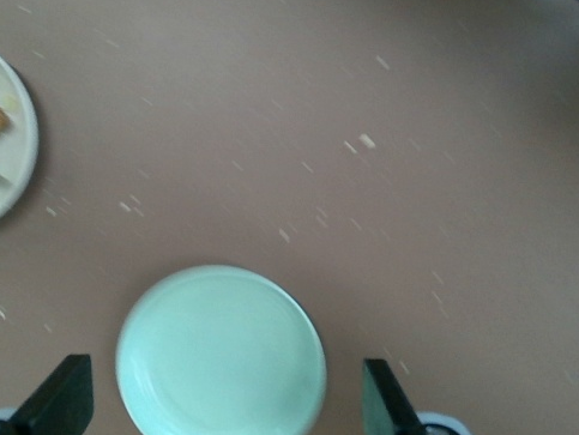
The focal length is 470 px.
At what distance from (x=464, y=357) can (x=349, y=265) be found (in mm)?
147

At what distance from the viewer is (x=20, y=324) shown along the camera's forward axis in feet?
1.524

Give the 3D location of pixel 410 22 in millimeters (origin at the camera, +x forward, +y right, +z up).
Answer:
(449, 117, 190)

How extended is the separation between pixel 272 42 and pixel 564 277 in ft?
1.205

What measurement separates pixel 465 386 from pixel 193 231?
1.023 ft

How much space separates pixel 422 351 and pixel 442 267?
0.283ft

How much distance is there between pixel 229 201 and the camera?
18.07 inches

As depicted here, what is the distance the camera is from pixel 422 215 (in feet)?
1.519

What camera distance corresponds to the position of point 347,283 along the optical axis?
1.533 ft

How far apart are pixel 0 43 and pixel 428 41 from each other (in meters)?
0.427

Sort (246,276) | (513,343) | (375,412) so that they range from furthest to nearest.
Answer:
(513,343)
(246,276)
(375,412)

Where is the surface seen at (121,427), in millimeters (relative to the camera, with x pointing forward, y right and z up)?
(475, -173, -216)

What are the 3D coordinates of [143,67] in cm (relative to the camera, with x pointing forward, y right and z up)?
(44.7, -14.5, 14.9)

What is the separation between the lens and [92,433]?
47.4 centimetres

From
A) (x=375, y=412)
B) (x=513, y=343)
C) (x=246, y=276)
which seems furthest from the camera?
(x=513, y=343)

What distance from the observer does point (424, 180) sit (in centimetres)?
46.1

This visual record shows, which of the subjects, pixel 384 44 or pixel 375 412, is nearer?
pixel 375 412

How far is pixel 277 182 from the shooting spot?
1.504 feet

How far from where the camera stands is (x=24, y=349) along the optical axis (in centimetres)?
46.6

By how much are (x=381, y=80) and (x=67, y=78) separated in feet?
1.024

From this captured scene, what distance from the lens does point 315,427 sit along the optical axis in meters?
0.479

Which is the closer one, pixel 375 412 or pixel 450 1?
pixel 375 412

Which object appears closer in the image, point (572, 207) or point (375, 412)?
point (375, 412)
